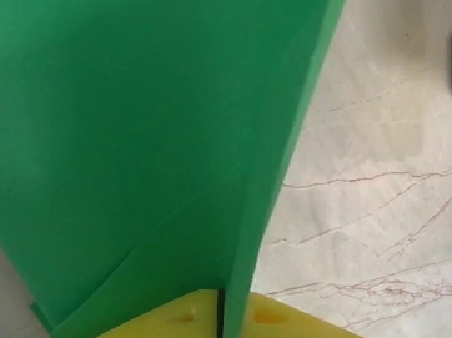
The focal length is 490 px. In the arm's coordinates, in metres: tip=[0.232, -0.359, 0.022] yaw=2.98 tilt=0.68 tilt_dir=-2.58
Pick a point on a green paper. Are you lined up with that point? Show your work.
Green paper: at (99, 14)
Where the gripper would land if lowered vertically: (214, 313)
Offset right in the picture ~ -0.022 m
Offset up in the picture ~ 0.056 m
Picture right, in the arm's axes = (cos(yaw), sin(yaw)) = (cos(2.98), sin(2.98)) = (-0.987, 0.161)
Picture up, in the arm's axes = (-sin(yaw), cos(yaw)) = (-0.161, -0.987)
Move = offset right * picture right + offset up * picture up = -0.022 * (-0.987, 0.161) + 0.056 * (-0.161, -0.987) = (0.013, -0.059) m
Goal = tip + move = (0.232, -0.359) + (0.013, -0.059) = (0.245, -0.418) m
Distance to move = sqrt(0.013**2 + (-0.059)**2) = 0.060 m
Lined up (within 0.02 m)? 0.060 >= 0.02, so no
